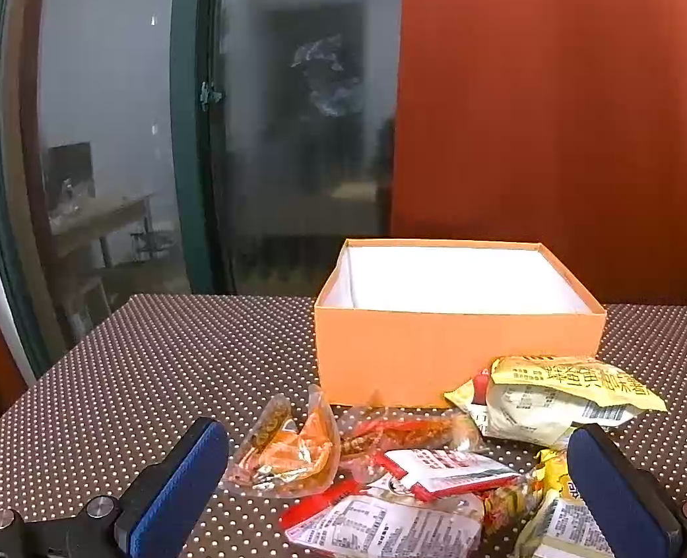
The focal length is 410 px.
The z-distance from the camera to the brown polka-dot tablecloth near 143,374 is 0.472 metres.
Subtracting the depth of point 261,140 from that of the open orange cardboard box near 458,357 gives -0.413 metres.
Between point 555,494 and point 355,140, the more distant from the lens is point 355,140.
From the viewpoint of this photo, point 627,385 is 0.241 metres away.
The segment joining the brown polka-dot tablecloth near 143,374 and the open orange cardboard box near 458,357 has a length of 0.387 metres.
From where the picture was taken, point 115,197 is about 0.895 metres away.
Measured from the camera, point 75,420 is 0.382 metres away.
